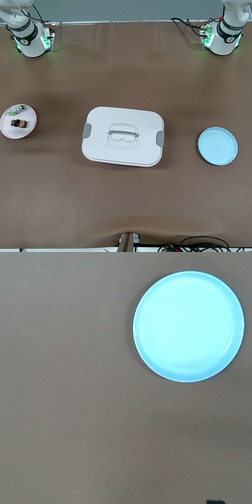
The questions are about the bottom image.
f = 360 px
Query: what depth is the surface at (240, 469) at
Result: ~67.6 cm.
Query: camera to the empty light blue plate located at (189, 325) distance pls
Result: ~62.6 cm.
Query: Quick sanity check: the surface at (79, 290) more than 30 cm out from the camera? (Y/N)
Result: Y.
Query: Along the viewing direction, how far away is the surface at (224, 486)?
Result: ~68.4 cm.
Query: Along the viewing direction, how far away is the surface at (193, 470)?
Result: ~68.0 cm.
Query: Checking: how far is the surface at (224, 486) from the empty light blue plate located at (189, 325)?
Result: ~31.0 cm.
